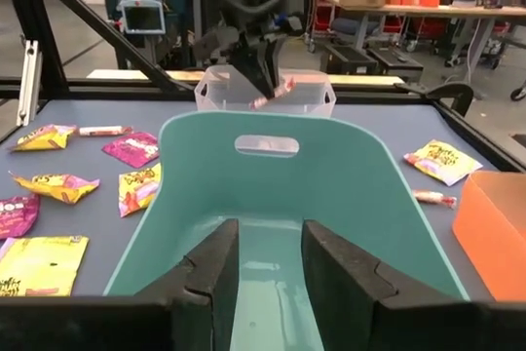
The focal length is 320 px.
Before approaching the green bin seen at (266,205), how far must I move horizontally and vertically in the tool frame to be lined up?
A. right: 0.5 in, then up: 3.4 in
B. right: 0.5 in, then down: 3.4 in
B. right: 0.5 in, then down: 3.4 in
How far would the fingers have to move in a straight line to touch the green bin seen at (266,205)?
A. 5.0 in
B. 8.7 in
B. 8.7 in
